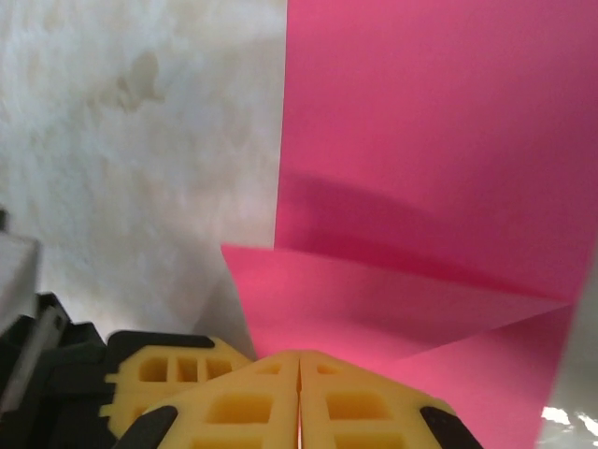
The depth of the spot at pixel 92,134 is 8.7 inches.
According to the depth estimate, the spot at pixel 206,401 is 2.6 inches from the camera.
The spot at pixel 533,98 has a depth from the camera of 3.6 inches.
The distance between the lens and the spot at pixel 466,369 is 4.2 inches.
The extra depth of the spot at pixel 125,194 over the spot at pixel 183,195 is 1.2 inches.
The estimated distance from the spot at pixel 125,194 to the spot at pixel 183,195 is 2.0 inches.
